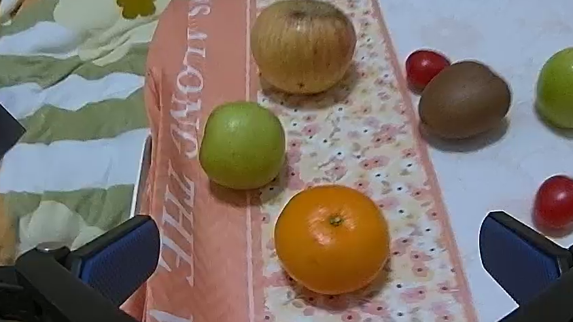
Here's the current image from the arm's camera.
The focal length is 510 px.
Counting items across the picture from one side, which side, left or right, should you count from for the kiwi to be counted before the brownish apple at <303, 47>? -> right
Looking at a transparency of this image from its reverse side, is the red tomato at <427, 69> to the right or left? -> left
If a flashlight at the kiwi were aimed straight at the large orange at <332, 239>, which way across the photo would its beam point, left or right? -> left
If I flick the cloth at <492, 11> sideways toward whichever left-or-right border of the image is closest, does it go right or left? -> right
